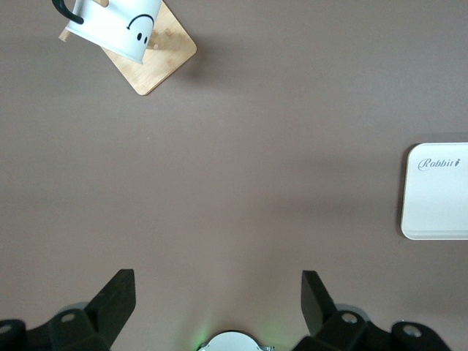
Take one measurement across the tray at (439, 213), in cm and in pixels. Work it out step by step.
Real size ≈ 22.4 cm
Opposite edges: (433, 142), (433, 240)
Size in the image = 240 - 142 = 98 px
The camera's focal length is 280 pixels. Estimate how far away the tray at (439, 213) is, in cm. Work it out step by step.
Distance = focal length * real size / size in the image = 280 * 22.4 / 98 = 64.0 cm
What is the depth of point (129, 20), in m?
0.310
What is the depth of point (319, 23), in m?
0.575
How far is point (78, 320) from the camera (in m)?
0.103
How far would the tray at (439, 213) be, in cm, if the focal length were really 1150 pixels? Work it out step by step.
Distance = focal length * real size / size in the image = 1150 * 22.4 / 98 = 262.9 cm
